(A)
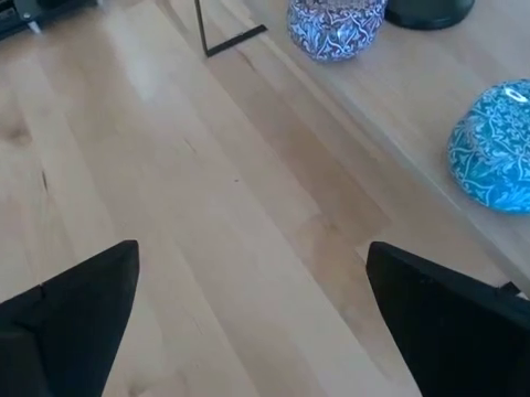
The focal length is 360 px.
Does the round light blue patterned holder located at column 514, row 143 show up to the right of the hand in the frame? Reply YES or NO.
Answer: YES
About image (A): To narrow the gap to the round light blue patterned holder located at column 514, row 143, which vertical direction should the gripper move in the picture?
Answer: up
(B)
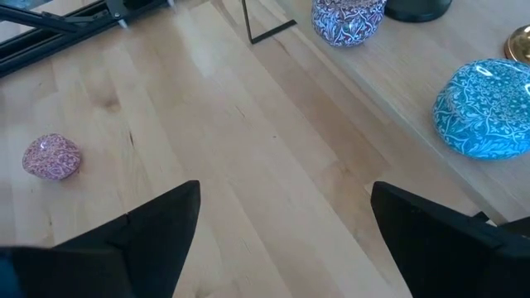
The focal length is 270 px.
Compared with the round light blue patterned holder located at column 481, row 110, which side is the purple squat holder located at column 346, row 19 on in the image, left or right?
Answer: left
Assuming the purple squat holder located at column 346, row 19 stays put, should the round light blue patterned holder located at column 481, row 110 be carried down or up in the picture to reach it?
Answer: up
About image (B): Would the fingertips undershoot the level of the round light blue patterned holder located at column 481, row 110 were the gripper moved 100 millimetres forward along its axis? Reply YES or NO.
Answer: NO
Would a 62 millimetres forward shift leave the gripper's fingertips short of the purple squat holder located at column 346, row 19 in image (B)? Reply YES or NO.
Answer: YES
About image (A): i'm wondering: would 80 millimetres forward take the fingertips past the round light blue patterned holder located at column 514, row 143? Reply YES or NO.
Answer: YES
